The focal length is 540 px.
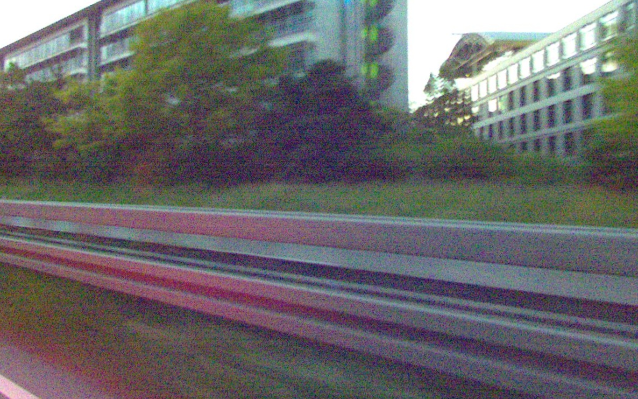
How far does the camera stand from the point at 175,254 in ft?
38.7

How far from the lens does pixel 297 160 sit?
30.8 metres

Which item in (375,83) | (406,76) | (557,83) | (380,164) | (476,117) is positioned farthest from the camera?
(476,117)

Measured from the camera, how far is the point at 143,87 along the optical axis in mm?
31946

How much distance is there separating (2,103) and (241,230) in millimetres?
46672

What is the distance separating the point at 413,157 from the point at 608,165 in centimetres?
1023

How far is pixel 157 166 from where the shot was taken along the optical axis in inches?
1545

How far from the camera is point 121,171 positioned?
41908mm

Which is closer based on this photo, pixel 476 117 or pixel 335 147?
pixel 335 147

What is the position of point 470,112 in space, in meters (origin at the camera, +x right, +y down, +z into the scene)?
(20.57, -11.44, 72.73)

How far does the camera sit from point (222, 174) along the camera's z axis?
3628cm

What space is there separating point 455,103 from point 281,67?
134 ft

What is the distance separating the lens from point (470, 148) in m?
28.2

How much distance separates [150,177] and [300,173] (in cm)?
1414

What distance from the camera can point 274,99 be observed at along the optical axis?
3353cm

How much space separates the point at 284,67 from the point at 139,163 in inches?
636

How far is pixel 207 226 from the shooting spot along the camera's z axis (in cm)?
2111

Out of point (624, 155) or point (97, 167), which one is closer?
point (624, 155)

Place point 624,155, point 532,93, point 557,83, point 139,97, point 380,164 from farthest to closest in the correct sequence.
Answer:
point 532,93
point 557,83
point 139,97
point 380,164
point 624,155

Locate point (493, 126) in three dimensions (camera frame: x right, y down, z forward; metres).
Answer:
(24.60, -10.07, 75.84)

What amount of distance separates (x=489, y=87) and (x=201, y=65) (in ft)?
187

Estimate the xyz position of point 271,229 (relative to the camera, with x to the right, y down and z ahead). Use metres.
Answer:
(-1.68, 1.05, 19.22)

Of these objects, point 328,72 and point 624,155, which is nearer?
point 624,155
